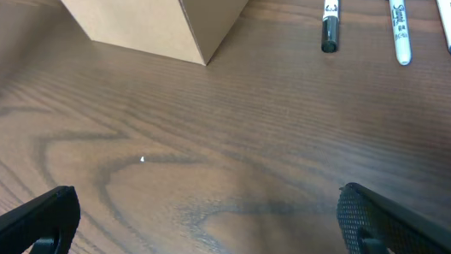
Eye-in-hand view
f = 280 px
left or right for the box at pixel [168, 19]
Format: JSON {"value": "left"}
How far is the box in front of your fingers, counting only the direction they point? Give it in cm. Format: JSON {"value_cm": 19.7}
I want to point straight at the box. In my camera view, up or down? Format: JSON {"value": "up"}
